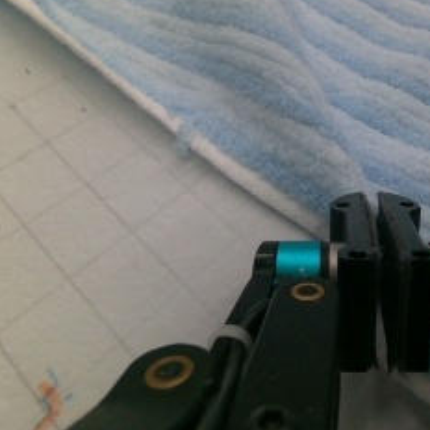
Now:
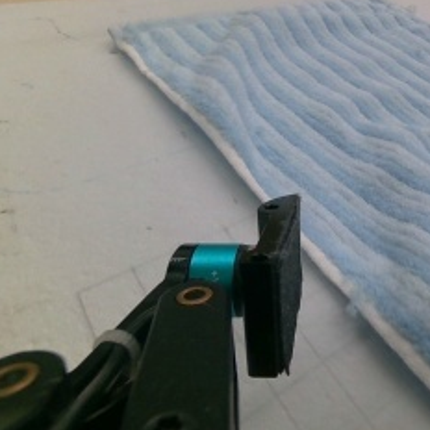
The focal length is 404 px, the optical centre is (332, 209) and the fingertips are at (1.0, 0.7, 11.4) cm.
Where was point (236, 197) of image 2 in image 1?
[29, 66]
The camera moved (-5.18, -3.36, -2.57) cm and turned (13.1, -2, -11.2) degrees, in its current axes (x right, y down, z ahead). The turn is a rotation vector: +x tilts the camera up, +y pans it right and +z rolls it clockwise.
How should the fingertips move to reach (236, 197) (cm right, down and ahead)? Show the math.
In image 1: (29, 66)
Lens distortion: small
Without the rotation = (29, 66) rotated by (-13.1, 2, 11.2) degrees = (91, 116)
Shift in x = 91 - 236 = -145 px
Pixels from centre = 91 - 332 = -241 px
Depth = (focal length * move right - pixels from centre * move ahead) / shift = (404 * (-5.18) - (-241) * (-2.57)) / (-145) = (-2092.72 - 619.37) / (-145) = -2712.09 / (-145) = 18.7 cm
Right of the camera = (x - centre x) * depth / focal length = (236 - 332) * 18.7 / 404 = -4.4 cm
Down from the camera = (y - centre y) * depth / focal length = (197 - 209) * 18.7 / 404 = -0.6 cm
Offset = (right, down, depth) - fingertips = (-4.4, -0.6, 18.7) - (1.0, 0.7, 11.4) = (-5.4, -1.3, 7.3) cm
If I closed now, would that point be between the fingertips? no
